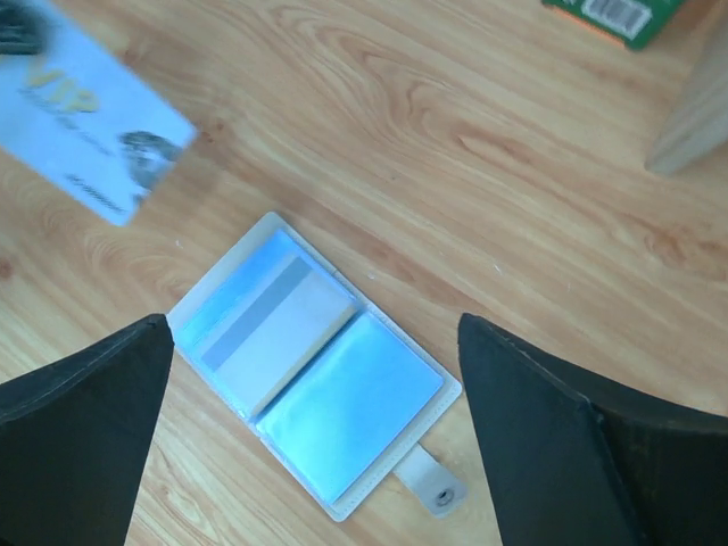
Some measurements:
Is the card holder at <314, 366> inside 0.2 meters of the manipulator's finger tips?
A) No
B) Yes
B

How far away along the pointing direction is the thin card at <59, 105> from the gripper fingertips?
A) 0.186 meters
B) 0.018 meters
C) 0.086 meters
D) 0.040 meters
C

